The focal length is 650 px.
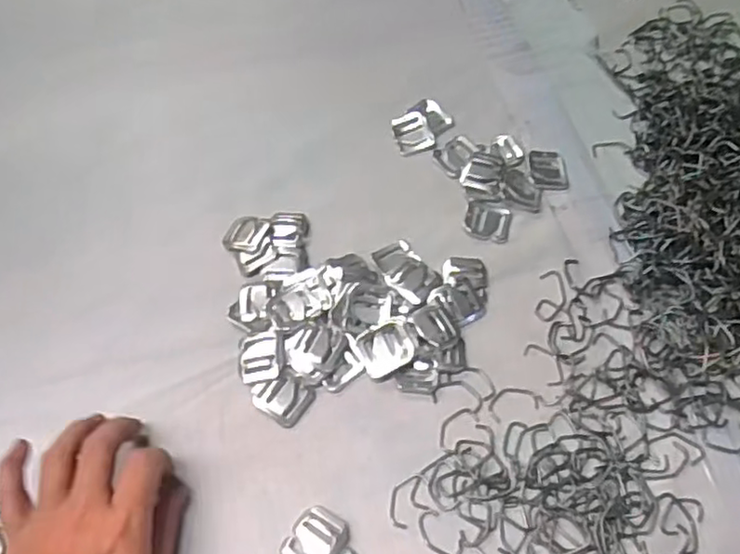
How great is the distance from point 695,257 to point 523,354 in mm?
138

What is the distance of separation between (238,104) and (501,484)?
38.9cm

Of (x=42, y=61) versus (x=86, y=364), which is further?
(x=42, y=61)

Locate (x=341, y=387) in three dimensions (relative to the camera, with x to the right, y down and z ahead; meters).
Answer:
(-0.019, 0.072, 0.426)

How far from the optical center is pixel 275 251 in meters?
0.48

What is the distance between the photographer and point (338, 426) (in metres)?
0.41

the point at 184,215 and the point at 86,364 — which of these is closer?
the point at 86,364

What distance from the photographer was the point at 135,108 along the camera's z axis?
1.885 ft

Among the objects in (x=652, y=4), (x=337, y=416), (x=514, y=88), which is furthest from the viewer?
(x=652, y=4)

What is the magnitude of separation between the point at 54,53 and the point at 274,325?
0.37 metres

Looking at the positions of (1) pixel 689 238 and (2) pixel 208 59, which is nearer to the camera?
(1) pixel 689 238

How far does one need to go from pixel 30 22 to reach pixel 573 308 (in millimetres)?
574

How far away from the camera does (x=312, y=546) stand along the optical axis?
1.228 feet

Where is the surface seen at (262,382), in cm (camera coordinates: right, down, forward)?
(-7.0, 6.9, 42.7)

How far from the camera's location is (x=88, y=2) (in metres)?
0.65

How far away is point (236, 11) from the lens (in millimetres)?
645

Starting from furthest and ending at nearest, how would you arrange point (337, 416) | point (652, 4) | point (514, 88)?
point (652, 4)
point (514, 88)
point (337, 416)

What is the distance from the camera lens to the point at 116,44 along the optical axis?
617 millimetres

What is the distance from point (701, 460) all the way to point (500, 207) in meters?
0.22

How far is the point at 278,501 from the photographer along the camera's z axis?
39.0cm

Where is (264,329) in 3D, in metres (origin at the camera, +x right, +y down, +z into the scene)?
(-0.071, 0.036, 0.443)

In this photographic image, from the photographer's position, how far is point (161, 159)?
0.54 meters

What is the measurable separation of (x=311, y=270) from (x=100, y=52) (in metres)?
0.33
